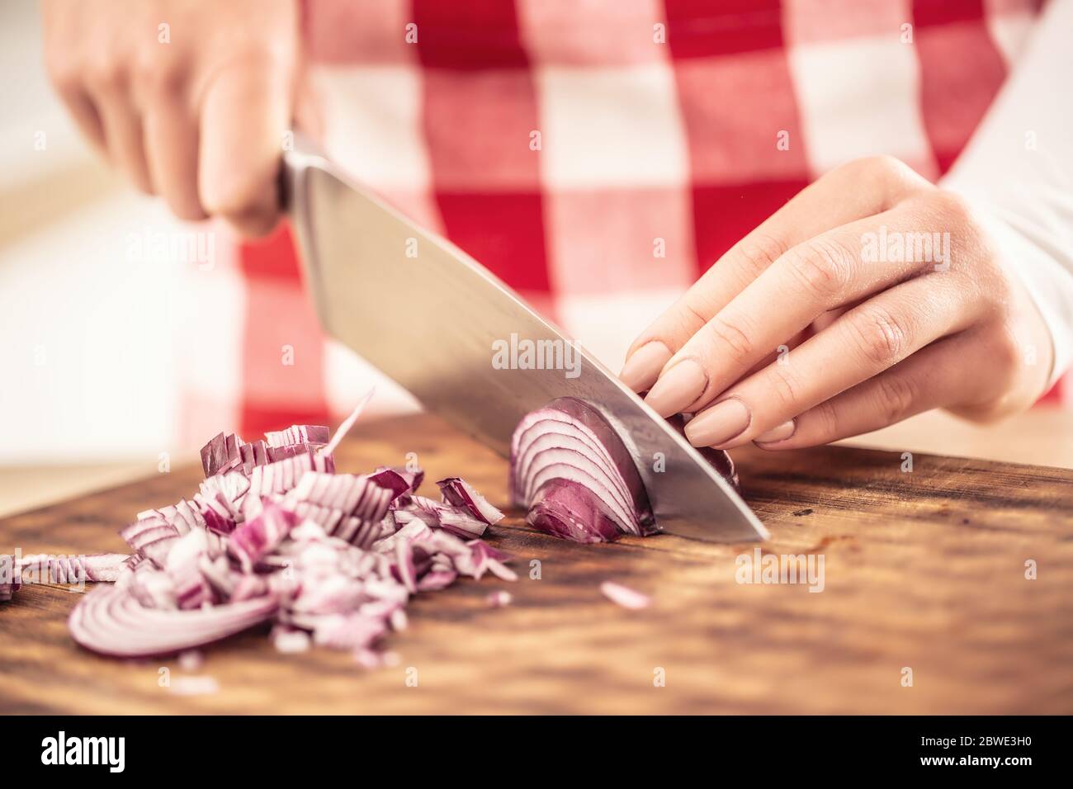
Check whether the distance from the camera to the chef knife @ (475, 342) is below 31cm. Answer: no
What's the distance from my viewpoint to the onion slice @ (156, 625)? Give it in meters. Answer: approx. 0.352m
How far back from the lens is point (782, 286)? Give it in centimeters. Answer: approx. 40.1cm
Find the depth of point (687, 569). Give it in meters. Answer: approx. 0.380m
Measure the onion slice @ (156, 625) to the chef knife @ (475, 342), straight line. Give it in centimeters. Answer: approx. 12.6cm
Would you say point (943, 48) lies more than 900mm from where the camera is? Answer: no
